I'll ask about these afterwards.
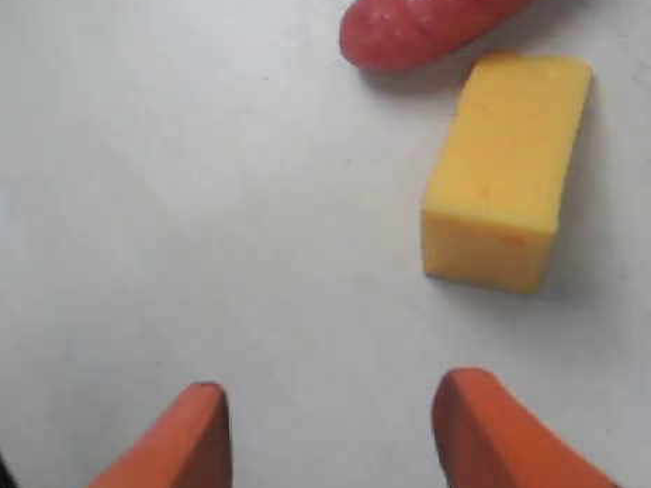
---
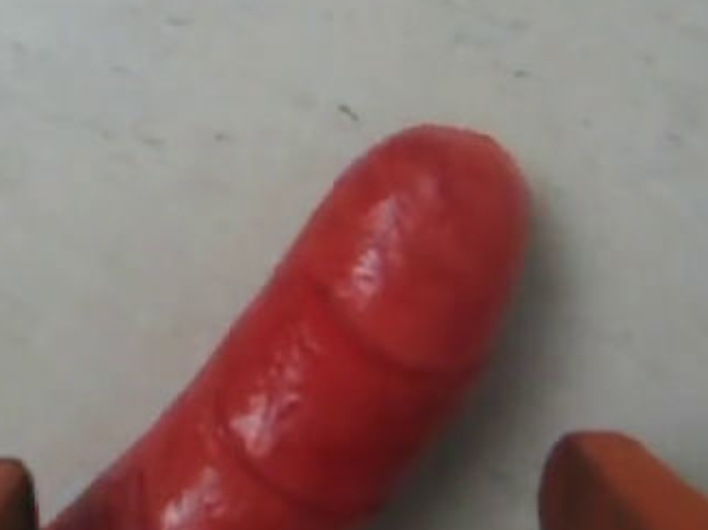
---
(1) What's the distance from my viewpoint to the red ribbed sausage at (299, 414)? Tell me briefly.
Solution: 12.1 centimeters.
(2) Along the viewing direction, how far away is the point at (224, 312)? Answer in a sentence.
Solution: The point at (224, 312) sits about 14.8 centimeters away.
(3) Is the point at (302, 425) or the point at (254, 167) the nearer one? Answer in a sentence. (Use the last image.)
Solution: The point at (302, 425) is closest.
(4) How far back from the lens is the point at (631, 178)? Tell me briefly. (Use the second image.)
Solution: Close to 14.5 centimeters.
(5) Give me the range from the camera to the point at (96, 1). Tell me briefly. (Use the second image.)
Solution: About 14.5 centimeters from the camera.
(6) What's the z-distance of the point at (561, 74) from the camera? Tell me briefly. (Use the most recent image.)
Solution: Around 14.4 centimeters.
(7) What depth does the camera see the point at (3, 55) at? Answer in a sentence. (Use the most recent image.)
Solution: It's 14.6 centimeters away.
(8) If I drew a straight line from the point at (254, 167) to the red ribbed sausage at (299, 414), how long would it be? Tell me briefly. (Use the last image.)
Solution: roughly 4.0 centimeters
